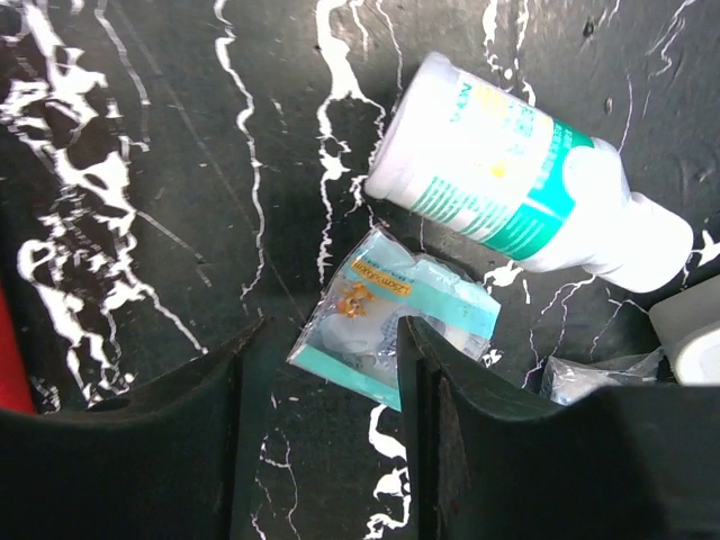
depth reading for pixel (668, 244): 0.138m.
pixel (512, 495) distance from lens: 0.055m.
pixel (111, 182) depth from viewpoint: 0.172m.
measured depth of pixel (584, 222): 0.124m.
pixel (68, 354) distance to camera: 0.207m.
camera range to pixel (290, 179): 0.168m.
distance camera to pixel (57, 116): 0.163m.
